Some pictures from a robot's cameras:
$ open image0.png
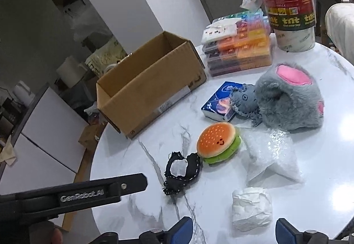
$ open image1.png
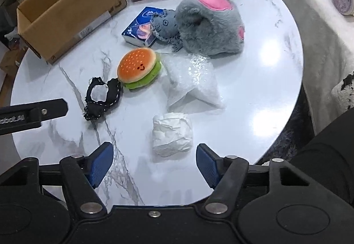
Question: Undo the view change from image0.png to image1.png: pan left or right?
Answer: left

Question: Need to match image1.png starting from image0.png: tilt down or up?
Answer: down

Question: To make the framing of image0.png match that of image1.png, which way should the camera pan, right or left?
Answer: right

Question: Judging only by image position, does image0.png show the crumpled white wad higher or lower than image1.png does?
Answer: lower

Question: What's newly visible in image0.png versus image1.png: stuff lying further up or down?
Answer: up

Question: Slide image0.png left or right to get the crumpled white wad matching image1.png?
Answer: left

